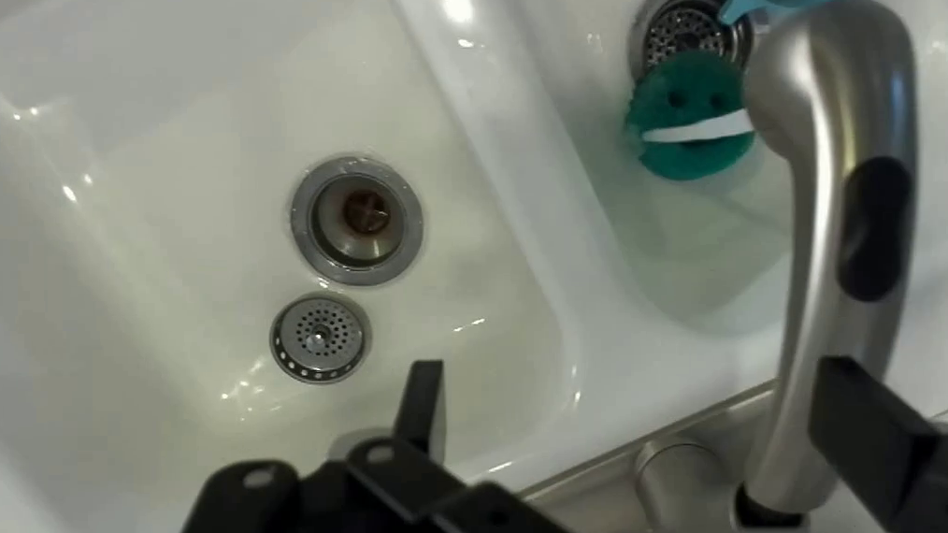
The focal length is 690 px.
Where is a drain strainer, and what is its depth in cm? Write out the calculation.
Pixel: (320, 337)
Edges: (270, 339), (366, 339)
Span in the image = 366 - 270 = 96 px
True span ≈ 8.2 cm
Depth = focal length × true span / span in the image = 690 × 8.2 / 96 = 58.9 cm
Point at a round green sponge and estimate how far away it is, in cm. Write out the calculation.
Pixel: (689, 91)
Edges: (674, 56), (699, 177)
Span in the image = √((699 - 674)² + (177 - 56)²) = 124 px
True span ≈ 9.6 cm
Depth = focal length × true span / span in the image = 690 × 9.6 / 124 = 53.4 cm
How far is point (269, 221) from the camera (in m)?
0.587
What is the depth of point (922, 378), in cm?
42.5
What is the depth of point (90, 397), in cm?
53.3
